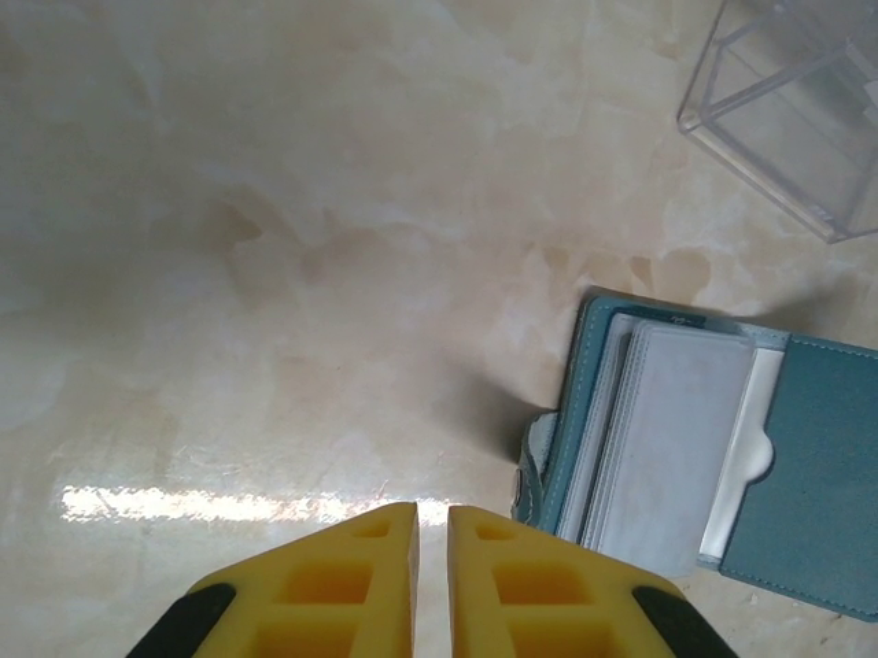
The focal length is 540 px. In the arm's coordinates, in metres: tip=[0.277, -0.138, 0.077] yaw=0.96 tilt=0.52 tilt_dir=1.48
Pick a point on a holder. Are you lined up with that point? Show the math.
Holder: at (810, 480)
Going straight down, the gripper lands at: (331, 412)
Error right in the image ≈ 0.181 m
Error up in the image ≈ -0.046 m
Image right, in the arm's axes = (cos(yaw), sin(yaw)) = (cos(0.96), sin(0.96)) = (0.574, 0.819)
Image up, in the arm's axes = (-sin(yaw), cos(yaw)) = (-0.819, 0.574)
Move = error right * image right + error up * image up = 0.181 * (0.574, 0.819) + (-0.046) * (-0.819, 0.574) = (0.142, 0.122) m
Target = tip + move = (0.277, -0.138) + (0.142, 0.122) = (0.419, -0.016) m
Distance to move = sqrt(0.142^2 + 0.122^2) = 0.187 m
Lined up (within 0.02 m)? 0.187 >= 0.02, so no
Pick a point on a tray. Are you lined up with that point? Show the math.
Tray: at (789, 96)
Going straight down, the gripper lands at: (331, 412)
Error right in the image ≈ 0.176 m
Error up in the image ≈ 0.100 m
Image right, in the arm's axes = (cos(yaw), sin(yaw)) = (cos(0.96), sin(0.96)) = (0.574, 0.819)
Image up, in the arm's axes = (-sin(yaw), cos(yaw)) = (-0.819, 0.574)
Move = error right * image right + error up * image up = 0.176 * (0.574, 0.819) + 0.100 * (-0.819, 0.574) = (0.019, 0.202) m
Target = tip + move = (0.277, -0.138) + (0.019, 0.202) = (0.296, 0.064) m
Distance to move = sqrt(0.019^2 + 0.202^2) = 0.203 m
Lined up (within 0.02 m)? 0.203 >= 0.02, so no
